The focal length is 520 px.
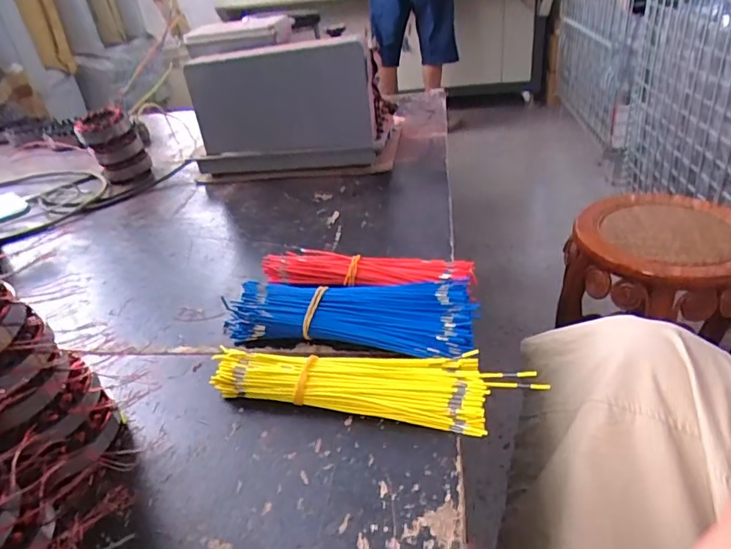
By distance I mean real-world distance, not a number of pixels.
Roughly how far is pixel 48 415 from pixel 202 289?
0.830 feet

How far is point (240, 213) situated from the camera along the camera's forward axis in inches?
31.24

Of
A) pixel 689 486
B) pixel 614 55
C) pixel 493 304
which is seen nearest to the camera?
pixel 689 486

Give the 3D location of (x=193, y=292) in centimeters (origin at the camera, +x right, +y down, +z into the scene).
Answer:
(-20.4, 2.1, 61.8)

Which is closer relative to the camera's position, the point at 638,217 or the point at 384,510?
the point at 384,510

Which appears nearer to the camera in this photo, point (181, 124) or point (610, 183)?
point (181, 124)

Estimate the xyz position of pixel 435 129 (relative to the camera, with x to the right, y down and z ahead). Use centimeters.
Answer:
(13.9, -28.8, 102.1)

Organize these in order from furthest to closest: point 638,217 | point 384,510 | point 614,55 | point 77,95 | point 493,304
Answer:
point 77,95 > point 614,55 > point 493,304 > point 638,217 > point 384,510

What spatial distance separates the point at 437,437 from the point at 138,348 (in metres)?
0.33

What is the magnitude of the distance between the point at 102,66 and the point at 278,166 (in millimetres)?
1697

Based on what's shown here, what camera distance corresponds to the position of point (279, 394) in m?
0.45

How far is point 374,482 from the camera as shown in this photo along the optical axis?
38.0 centimetres

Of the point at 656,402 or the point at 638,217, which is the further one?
the point at 638,217

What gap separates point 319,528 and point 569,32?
2.54 meters

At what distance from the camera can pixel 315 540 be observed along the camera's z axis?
0.35 meters

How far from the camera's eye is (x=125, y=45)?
228.7 centimetres

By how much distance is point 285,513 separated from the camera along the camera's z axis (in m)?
0.37

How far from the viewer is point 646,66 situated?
4.777ft

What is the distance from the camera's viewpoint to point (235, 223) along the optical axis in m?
0.76

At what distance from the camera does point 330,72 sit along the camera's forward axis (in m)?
0.89

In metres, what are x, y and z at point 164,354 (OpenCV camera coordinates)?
(-0.205, 0.081, 0.530)

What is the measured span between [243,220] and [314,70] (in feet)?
1.01

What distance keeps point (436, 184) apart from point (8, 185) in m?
0.81
